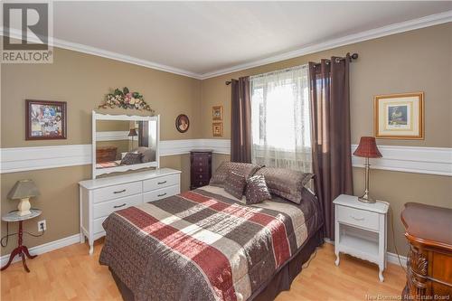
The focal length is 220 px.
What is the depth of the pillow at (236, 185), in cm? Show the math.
Edges: (240, 174), (231, 195)
Physical span ≈ 29.3 cm
Span in the image = √((240 - 231)² + (195 - 174)²) = 23 px
Depth = focal length · physical span / span in the image = 220 · 29.3 / 23 = 280.3 cm
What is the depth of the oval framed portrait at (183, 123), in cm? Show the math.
Edges: (182, 113), (182, 133)
Physical span ≈ 36.4 cm
Span in the image = 133 - 113 = 20 px
Depth = focal length · physical span / span in the image = 220 · 36.4 / 20 = 400.4 cm
